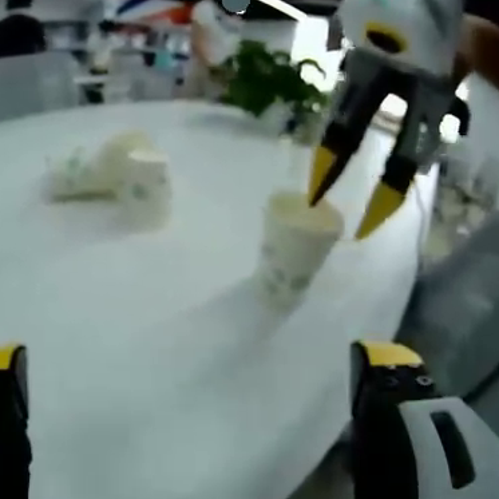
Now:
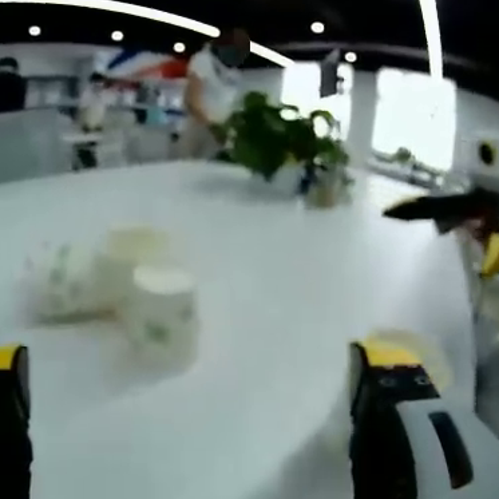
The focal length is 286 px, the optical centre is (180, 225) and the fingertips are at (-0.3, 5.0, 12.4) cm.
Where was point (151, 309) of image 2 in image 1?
[138, 176]
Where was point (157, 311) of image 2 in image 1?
[141, 178]
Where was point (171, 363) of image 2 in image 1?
[151, 221]
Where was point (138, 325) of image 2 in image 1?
[128, 193]
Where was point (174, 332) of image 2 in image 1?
[154, 194]
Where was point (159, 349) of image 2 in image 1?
[142, 205]
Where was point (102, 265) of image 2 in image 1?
[106, 153]
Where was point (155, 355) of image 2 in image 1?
[139, 212]
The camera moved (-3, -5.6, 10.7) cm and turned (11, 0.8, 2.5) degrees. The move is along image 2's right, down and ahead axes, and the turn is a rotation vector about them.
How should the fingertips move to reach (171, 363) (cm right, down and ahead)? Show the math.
Match in image 1: (151, 221)
Lens distortion: too large to triangulate
Estimated depth ~ 22.7 cm
Right of the camera ~ -0.8 cm
Down from the camera ~ 11.9 cm
From the fingertips = (right, down, depth) - fingertips = (-0.8, 11.9, 22.7) - (-0.3, 5.0, 12.4) = (-0.5, 6.9, 10.3) cm
Between the fingers? no
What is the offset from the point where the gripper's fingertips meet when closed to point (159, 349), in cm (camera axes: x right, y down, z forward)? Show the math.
Match in image 1: (142, 205)
Lens distortion: too large to triangulate
Estimated depth ~ 21.6 cm
Right of the camera ~ -1.7 cm
Down from the camera ~ 10.1 cm
From the fingertips = (right, down, depth) - fingertips = (-1.7, 10.1, 21.6) - (-0.3, 5.0, 12.4) = (-1.4, 5.1, 9.2) cm
Between the fingers? no
